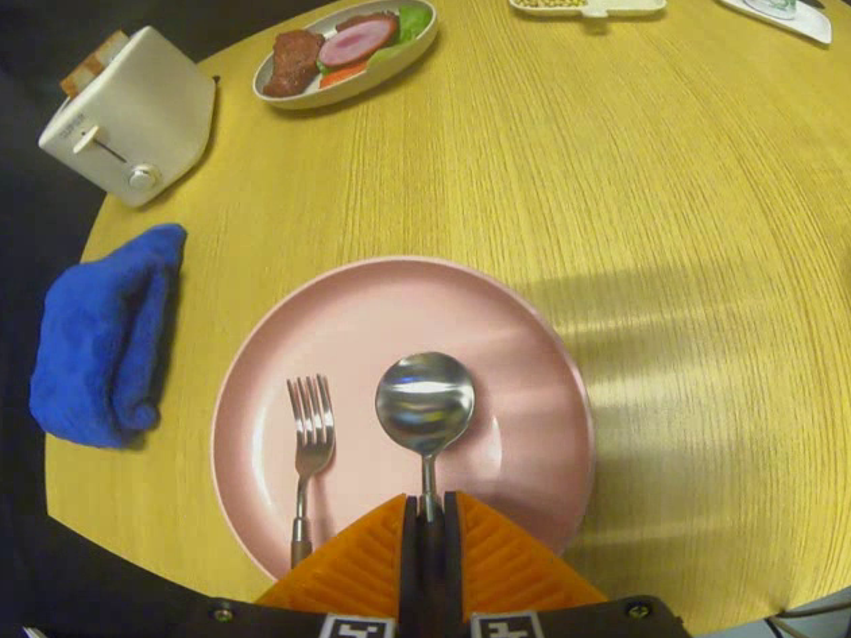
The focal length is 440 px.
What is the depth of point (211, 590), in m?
0.209
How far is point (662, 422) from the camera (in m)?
0.174
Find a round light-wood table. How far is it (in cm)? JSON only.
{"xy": [666, 176], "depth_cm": 21.8}
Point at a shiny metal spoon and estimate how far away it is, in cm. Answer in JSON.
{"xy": [425, 405], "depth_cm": 17.0}
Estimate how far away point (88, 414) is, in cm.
22.9
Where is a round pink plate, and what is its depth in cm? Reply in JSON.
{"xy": [532, 366], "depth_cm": 18.9}
